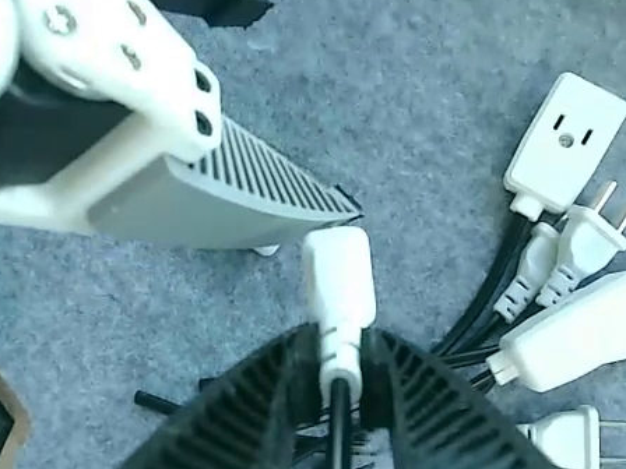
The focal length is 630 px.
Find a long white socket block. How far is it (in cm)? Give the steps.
Position in the image: (608, 324)
Edge pixels: (583, 288), (609, 362)
Size in pixels = sqrt((609 - 583)^2 + (362 - 288)^2) = 78 px
Actual size: about 2.4 cm
Distance from the camera = focal length * actual size / size in pixels = 630 * 2.4 / 78 = 19.4 cm
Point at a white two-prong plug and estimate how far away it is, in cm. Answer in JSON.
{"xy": [337, 284], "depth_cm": 13.4}
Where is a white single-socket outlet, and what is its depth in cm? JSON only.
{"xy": [566, 137], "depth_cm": 23.7}
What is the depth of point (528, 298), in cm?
23.4
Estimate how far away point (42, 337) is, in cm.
22.7
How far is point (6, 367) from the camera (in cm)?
22.3
